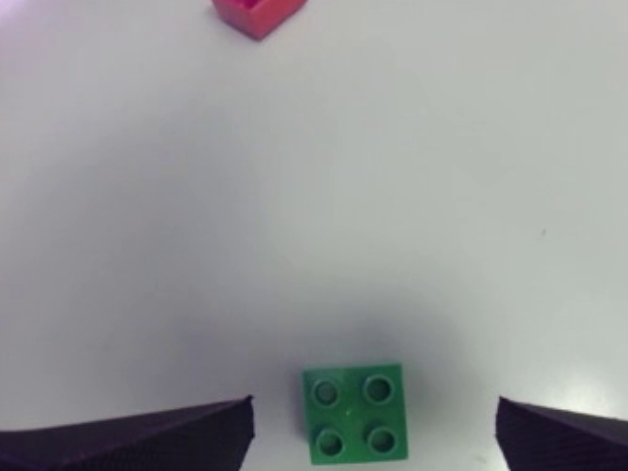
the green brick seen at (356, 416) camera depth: 13.1 cm
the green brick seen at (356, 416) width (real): 3.2 cm
